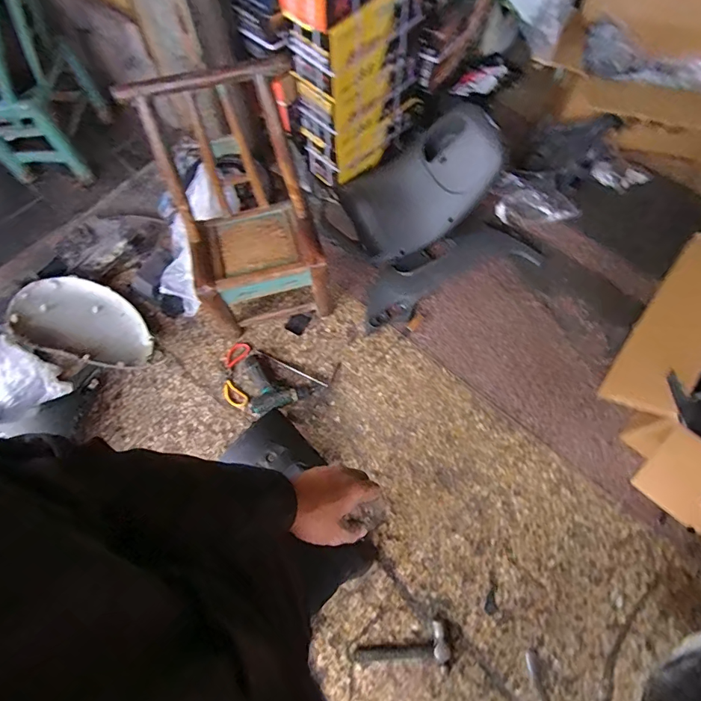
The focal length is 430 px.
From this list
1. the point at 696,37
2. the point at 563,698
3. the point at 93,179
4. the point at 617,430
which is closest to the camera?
the point at 563,698

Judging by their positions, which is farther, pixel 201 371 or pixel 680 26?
pixel 680 26

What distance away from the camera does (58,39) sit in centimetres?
152.8

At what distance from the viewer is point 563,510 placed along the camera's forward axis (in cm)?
133.7

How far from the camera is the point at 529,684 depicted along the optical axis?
3.866 ft

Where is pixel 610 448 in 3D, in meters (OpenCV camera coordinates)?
(0.843, 0.316, 1.393)

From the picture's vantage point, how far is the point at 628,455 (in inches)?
54.38

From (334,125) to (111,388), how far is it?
1.18m

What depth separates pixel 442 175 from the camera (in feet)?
5.07

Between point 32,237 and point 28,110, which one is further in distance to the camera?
point 32,237

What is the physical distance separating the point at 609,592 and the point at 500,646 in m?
0.36

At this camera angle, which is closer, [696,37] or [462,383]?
[462,383]

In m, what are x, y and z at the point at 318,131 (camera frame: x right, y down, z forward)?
(-0.118, -0.810, 1.596)

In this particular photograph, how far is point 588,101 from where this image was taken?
67.93 inches

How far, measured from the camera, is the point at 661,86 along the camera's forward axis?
167.9 cm

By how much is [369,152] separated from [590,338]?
3.588 ft

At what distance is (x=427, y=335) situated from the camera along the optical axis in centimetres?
153.8

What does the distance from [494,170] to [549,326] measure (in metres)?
0.58

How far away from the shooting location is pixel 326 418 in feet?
4.70

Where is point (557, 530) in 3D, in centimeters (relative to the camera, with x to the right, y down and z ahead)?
(63.4, 55.2, 131.6)

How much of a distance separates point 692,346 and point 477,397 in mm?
626

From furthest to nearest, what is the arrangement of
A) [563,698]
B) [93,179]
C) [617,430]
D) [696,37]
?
[696,37], [93,179], [617,430], [563,698]

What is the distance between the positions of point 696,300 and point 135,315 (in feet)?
6.01
